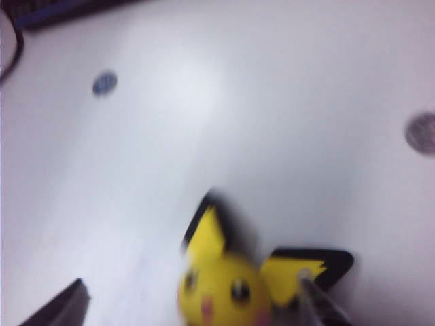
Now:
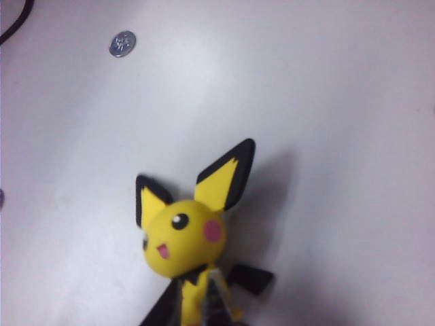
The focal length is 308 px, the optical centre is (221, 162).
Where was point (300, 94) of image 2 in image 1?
[270, 125]
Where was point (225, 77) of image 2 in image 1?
[200, 110]
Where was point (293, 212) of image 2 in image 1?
[268, 243]
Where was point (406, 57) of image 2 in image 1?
[369, 83]
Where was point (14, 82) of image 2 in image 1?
[6, 124]
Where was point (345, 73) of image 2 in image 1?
[312, 102]
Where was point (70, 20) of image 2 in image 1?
[57, 62]
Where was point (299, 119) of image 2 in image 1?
[270, 149]
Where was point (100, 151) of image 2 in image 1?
[85, 188]
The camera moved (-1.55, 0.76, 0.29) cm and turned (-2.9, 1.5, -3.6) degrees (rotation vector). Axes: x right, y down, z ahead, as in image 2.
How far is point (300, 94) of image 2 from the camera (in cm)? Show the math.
In image 1: (270, 125)
Lens distortion: small
Corrected for the turn = (270, 125) rotated by (2.9, -1.5, 3.6) degrees = (265, 112)
Disparity in x = 265 - 300 = -35 px
Pixels from centre = 265 - 221 = 44 px
Depth = (focal length * move right - pixels from centre * move ahead) / disparity = (308 * (-1.55) - 44 * 0.29) / (-35) = (-477.4 - 12.76) / (-35) = -490.16 / (-35) = 14.0 cm
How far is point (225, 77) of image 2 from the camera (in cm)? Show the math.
In image 1: (200, 110)
Lens distortion: small
Corrected for the turn = (200, 110) rotated by (2.9, -1.5, 3.6) degrees = (195, 92)
Disparity in x = 195 - 225 = -30 px
Pixels from centre = 195 - 221 = -26 px
Depth = (focal length * move right - pixels from centre * move ahead) / disparity = (308 * (-1.55) - (-26) * 0.29) / (-30) = (-477.4 - (-7.54)) / (-30) = -469.86 / (-30) = 15.7 cm
